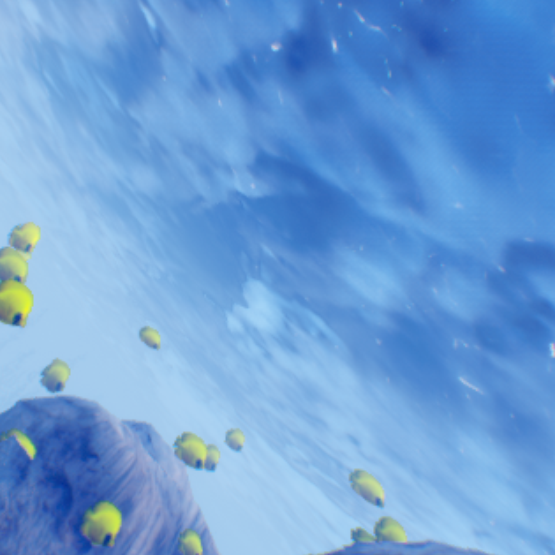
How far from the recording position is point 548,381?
36.4 ft

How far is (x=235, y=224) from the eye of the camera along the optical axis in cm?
1670

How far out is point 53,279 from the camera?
67.6m

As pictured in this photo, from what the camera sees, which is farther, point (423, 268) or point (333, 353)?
point (333, 353)

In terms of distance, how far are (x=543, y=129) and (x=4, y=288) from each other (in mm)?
6952

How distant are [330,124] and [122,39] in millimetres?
7114

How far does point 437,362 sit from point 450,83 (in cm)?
714

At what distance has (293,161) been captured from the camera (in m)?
12.3

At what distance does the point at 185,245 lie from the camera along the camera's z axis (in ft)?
70.0

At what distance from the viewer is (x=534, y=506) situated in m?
14.7

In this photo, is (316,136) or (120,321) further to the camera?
(120,321)

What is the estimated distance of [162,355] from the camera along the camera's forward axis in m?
41.6

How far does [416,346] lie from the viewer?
1370cm

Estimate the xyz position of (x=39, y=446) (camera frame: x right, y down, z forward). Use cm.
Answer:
(-323, 227, 737)

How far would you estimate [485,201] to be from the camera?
9226 mm

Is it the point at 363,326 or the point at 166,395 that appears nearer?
the point at 363,326

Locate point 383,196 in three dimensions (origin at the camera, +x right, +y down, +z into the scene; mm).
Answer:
(1929, -1557, 10913)

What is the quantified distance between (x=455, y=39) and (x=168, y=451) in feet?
27.6

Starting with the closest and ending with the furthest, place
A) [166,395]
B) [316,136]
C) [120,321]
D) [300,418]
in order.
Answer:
[316,136] → [300,418] → [120,321] → [166,395]

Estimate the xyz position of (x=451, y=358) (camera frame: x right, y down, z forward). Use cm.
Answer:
(371, 173, 1296)

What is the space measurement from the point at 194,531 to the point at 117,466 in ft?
6.08

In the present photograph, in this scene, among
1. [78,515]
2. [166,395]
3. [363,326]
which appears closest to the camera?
[78,515]

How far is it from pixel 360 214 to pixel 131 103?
8.64 m
